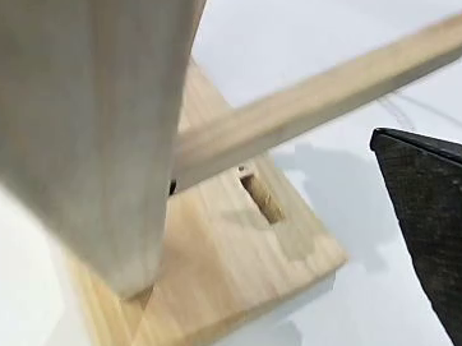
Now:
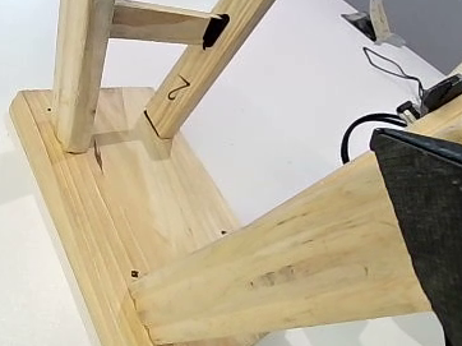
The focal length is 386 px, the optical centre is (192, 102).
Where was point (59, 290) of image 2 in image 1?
[42, 241]
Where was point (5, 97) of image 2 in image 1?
hidden
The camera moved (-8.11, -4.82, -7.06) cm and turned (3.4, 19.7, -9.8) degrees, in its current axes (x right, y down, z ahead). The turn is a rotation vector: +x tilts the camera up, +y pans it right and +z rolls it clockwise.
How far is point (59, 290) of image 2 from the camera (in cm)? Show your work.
In image 1: (42, 241)
Lens distortion: small
With the camera's turn undone = (42, 241) rotated by (-3.4, -19.7, 9.8) degrees = (-182, 258)
Parallax in x = -182 - 59 = -241 px
Pixels from centre = -182 - 192 = -374 px
Depth = (focal length * move right - pixels from centre * move ahead) / parallax = (386 * (-8.11) - (-374) * (-7.06)) / (-241) = (-3130.46 - 2640.44) / (-241) = -5770.9 / (-241) = 23.9 cm
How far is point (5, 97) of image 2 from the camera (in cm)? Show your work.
In image 1: hidden, so can't triangulate
Estimated depth ≈ 32.6 cm
